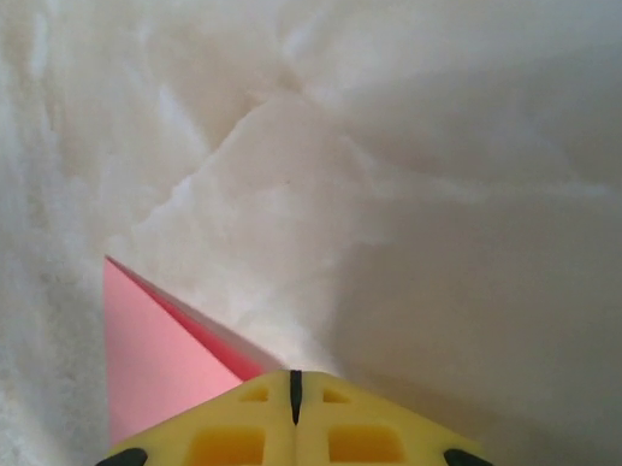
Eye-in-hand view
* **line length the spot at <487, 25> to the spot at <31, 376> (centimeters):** 27.0
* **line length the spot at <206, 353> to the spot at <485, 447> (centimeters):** 7.7
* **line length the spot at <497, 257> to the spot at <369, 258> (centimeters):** 2.4
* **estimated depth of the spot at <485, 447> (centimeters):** 8.2
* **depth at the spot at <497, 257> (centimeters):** 7.4
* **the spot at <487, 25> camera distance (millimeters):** 68
